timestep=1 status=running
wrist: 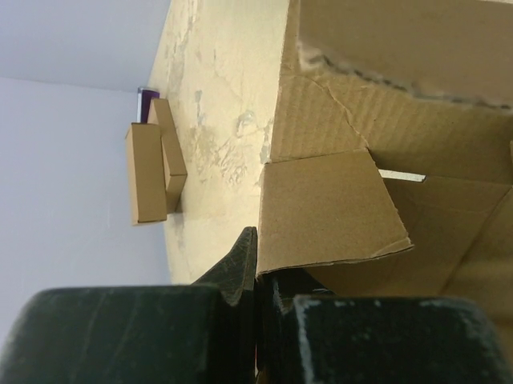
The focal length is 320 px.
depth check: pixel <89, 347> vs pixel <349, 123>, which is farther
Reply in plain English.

Probably pixel <349, 123>.

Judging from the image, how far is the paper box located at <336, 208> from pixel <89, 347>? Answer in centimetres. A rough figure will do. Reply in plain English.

About 8cm apart.

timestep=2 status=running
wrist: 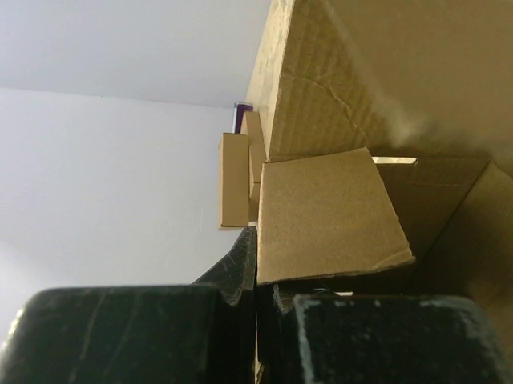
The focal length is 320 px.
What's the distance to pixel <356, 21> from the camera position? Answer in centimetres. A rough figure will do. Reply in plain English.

Roughly 9cm from the viewpoint.

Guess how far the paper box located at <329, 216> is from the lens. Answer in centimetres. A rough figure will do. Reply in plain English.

It's 9cm away.

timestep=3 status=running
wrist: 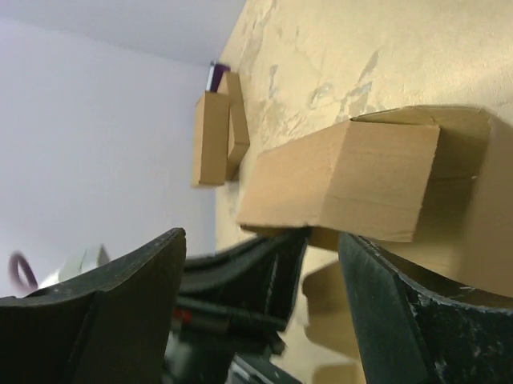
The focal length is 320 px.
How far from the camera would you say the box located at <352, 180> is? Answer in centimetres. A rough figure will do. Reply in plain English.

It's roughly 15cm from the lens.

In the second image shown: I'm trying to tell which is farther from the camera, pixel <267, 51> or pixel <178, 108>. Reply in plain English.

Pixel <178, 108> lies farther out.

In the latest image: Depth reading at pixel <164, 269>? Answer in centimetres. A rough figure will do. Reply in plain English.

Around 12cm.

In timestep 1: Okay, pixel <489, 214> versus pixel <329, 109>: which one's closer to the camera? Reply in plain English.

Pixel <329, 109> is closest.

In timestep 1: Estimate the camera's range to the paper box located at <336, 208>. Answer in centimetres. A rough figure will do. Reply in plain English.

It's roughly 10cm from the lens.

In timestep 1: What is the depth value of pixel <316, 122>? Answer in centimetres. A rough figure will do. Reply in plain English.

11cm from the camera.

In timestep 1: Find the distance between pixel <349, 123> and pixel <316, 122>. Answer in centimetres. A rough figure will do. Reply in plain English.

1cm or so.

